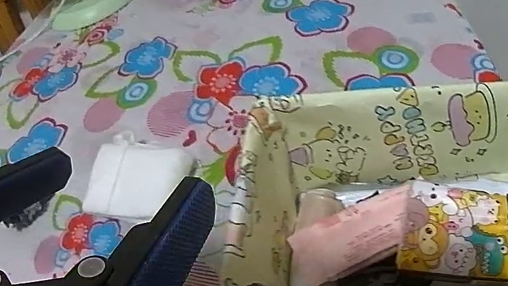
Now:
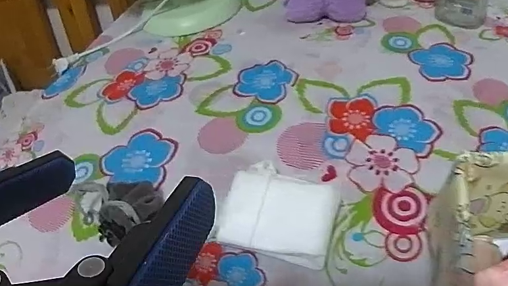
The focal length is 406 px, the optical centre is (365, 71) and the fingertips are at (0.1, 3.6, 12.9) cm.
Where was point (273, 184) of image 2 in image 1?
[127, 153]
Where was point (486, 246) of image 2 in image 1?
[324, 201]
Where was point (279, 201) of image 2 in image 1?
[131, 168]
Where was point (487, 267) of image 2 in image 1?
[312, 224]
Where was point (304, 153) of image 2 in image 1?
[171, 121]
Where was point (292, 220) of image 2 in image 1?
[141, 186]
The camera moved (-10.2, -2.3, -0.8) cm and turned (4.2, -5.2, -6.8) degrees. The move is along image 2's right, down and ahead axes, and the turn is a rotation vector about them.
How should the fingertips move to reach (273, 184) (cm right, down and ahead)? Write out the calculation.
Match in image 1: (127, 153)
Lens distortion: too large to triangulate
Estimated depth ≈ 30.5 cm
Right of the camera ≈ -7.3 cm
Down from the camera ≈ 8.9 cm
Offset = (right, down, depth) − fingertips = (-7.3, 8.9, 30.5) − (0.1, 3.6, 12.9) = (-7.4, 5.3, 17.6) cm
Would closing now pinch that exact spot? no
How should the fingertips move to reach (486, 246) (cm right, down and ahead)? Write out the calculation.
Match in image 1: (324, 201)
Lens distortion: too large to triangulate
Estimated depth ≈ 26.0 cm
Right of the camera ≈ 8.6 cm
Down from the camera ≈ 12.5 cm
Offset = (right, down, depth) − fingertips = (8.6, 12.5, 26.0) − (0.1, 3.6, 12.9) = (8.5, 8.9, 13.1) cm
Would closing now pinch that exact spot? no
